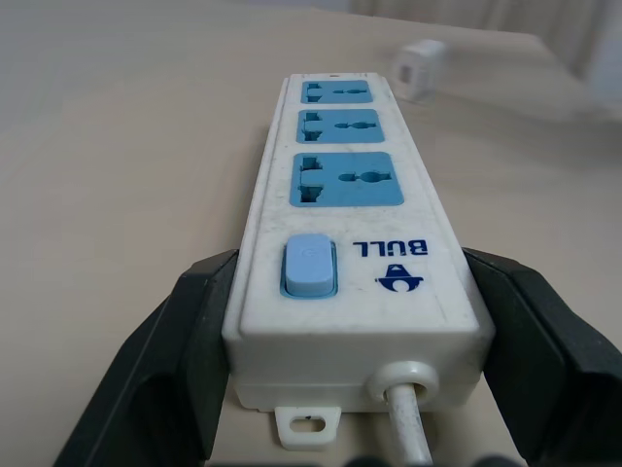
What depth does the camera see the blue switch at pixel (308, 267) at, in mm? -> Approximately 83mm
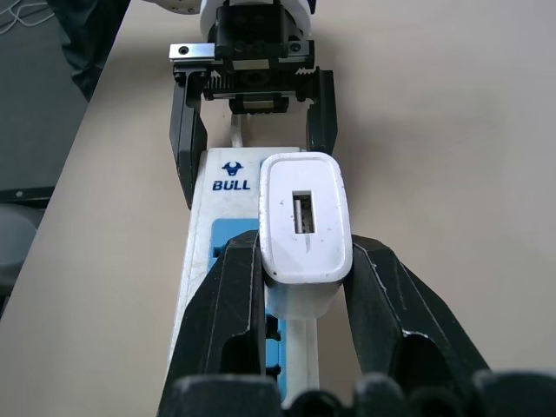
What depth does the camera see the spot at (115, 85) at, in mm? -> Approximately 257mm
